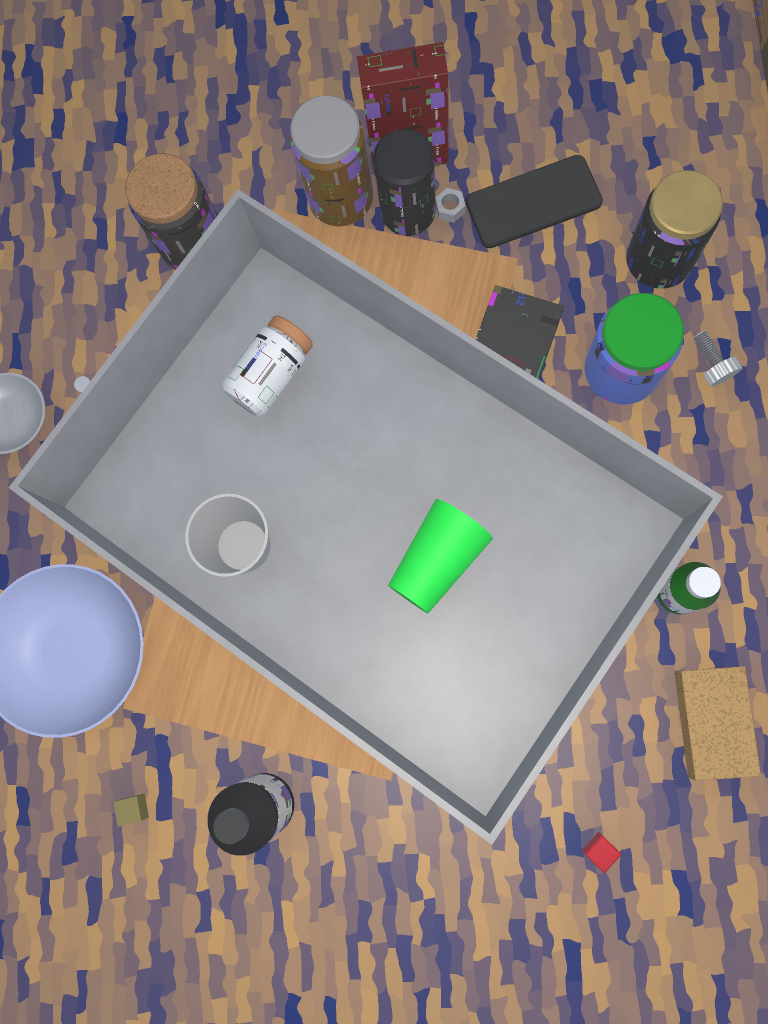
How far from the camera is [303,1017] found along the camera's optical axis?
0.950 m

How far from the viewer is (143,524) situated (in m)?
1.055

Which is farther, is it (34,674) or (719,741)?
(34,674)

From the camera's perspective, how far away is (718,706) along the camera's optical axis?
0.946 m

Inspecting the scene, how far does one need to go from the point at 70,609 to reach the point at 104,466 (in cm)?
16.9

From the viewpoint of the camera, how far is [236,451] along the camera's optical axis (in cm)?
106.3

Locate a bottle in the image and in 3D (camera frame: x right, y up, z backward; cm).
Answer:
(690, 588), at (30.0, -7.5, -90.1)

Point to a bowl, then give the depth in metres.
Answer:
(66, 650), 1.034 metres

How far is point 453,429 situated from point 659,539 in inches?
10.18

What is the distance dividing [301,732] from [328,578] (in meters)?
0.170

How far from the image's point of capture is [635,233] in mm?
1016

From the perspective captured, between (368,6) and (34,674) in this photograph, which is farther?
(368,6)

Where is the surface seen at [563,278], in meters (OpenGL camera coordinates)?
(0.210, 0.273, -1.076)

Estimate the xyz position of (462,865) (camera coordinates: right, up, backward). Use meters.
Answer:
(0.082, -0.371, -0.966)

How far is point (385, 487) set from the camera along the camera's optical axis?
1043 millimetres

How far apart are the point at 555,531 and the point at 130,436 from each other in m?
0.502

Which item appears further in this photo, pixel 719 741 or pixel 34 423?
pixel 34 423

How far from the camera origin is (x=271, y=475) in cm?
105.5

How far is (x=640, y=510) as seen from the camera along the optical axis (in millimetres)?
1017
